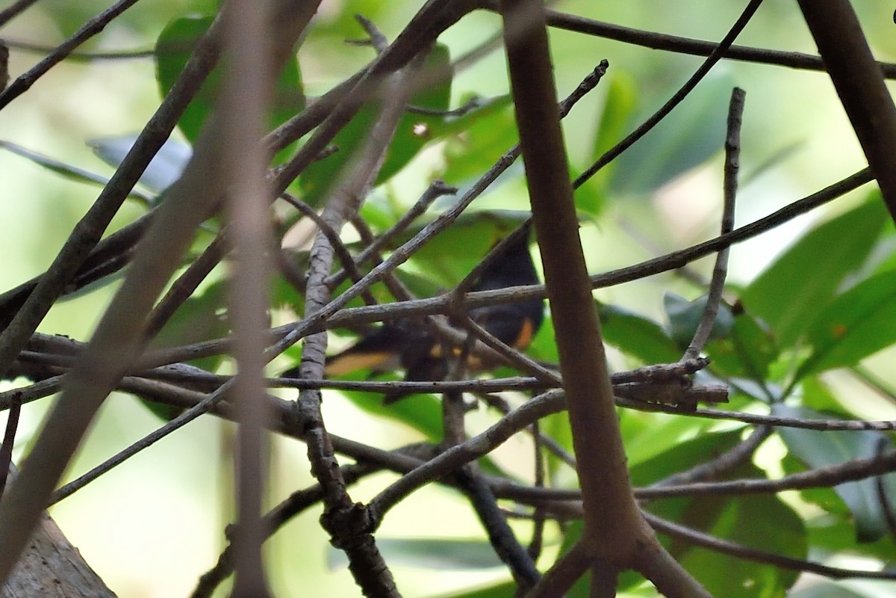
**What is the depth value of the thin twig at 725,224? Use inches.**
20.0

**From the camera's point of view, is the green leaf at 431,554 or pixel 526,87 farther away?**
green leaf at 431,554

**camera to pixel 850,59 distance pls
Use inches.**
15.9

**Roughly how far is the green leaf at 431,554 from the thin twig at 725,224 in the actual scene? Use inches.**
12.9

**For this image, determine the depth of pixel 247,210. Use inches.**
13.7

